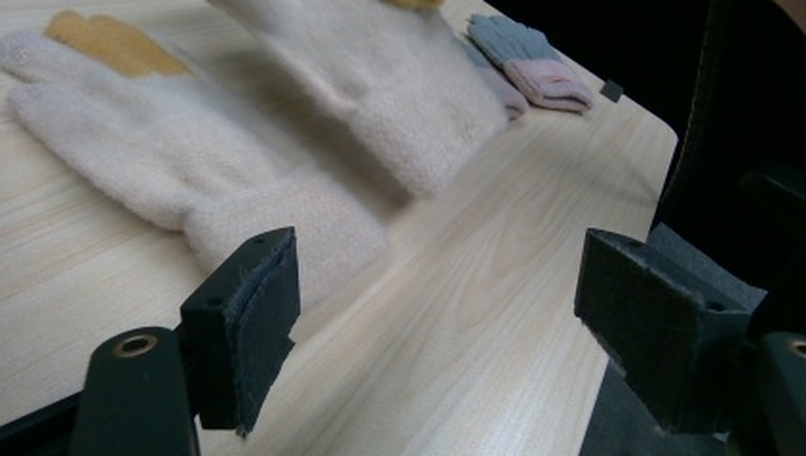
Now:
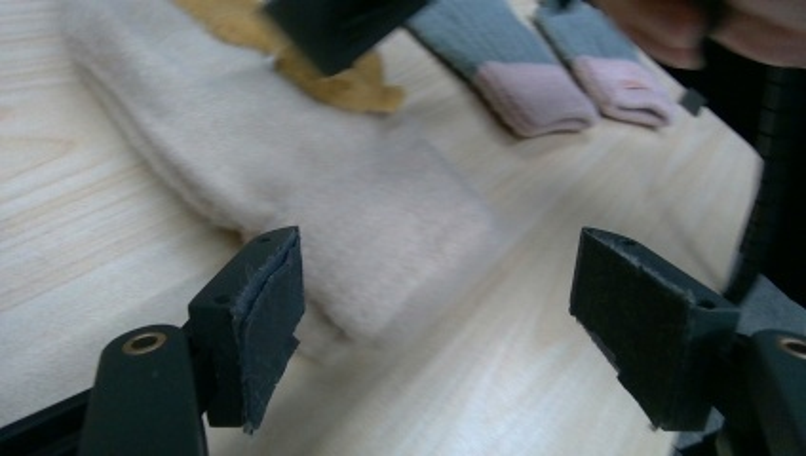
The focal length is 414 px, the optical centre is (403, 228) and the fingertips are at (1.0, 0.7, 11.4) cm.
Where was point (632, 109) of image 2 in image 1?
[557, 97]
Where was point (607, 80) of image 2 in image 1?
[533, 77]
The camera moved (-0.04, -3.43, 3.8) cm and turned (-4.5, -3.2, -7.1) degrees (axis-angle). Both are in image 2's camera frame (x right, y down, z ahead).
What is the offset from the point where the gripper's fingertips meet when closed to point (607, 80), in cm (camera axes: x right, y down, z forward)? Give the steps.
Same point in image 1: (533, 77)
Lens distortion: small
Corrected for the turn = (533, 77) rotated by (4.5, 3.2, 7.1) degrees = (584, 55)
Disparity in y = 55 - 80 = -25 px
Pixels from centre = 55 - 228 = -173 px
Depth = (focal length * move down - pixels from centre * move ahead) / disparity = (414 * (-3.43) - (-173) * 3.8) / (-25) = (-1420.02 - (-657.4)) / (-25) = -762.62 / (-25) = 30.5 cm
Right of the camera ~ 15.2 cm
Down from the camera ~ -11.0 cm
Offset = (right, down, depth) - fingertips = (15.2, -11.0, 30.5) - (1.0, 0.7, 11.4) = (14.2, -11.7, 19.1) cm
Would the fingertips close on that exact spot? no
